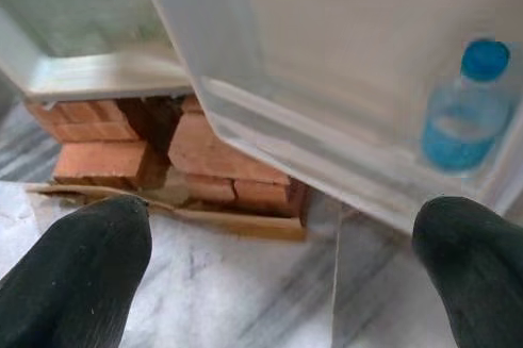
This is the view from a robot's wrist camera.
(1) Grasp planning: width of the blue cap at pixel x=485, y=56?
A. 28 mm B. 14 mm
Solution: A
